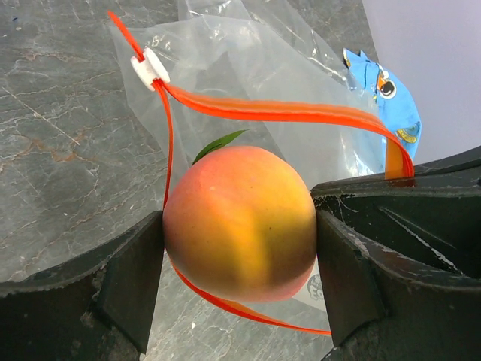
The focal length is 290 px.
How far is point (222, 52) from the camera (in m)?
0.346
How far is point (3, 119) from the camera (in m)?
0.209
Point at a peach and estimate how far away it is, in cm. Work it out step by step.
Pixel: (239, 213)
Endpoints: (239, 146), (239, 301)
Size in the image = 301 − 146 = 155 px
True size ≈ 6.8 cm
Depth = focal length × true size ÷ size in the image = 290 × 6.8 ÷ 155 = 12.7 cm
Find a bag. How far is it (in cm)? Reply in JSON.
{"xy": [248, 67], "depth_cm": 36.2}
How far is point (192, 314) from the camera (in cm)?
27.2
